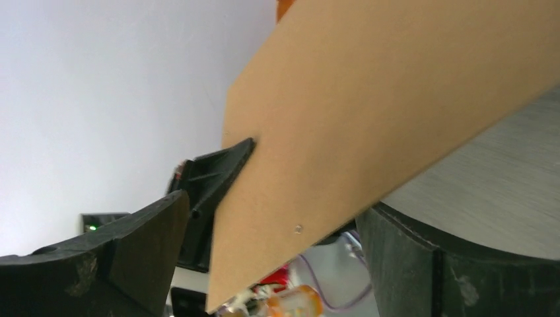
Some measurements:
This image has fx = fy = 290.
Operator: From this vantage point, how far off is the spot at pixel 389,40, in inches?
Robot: 6.1
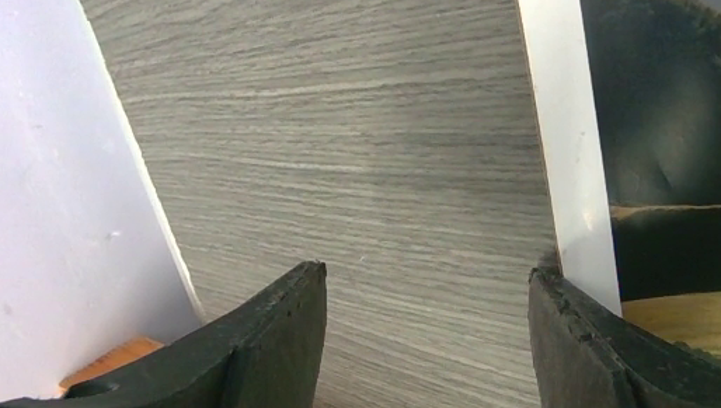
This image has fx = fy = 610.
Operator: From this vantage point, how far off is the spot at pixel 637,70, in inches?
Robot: 4.2
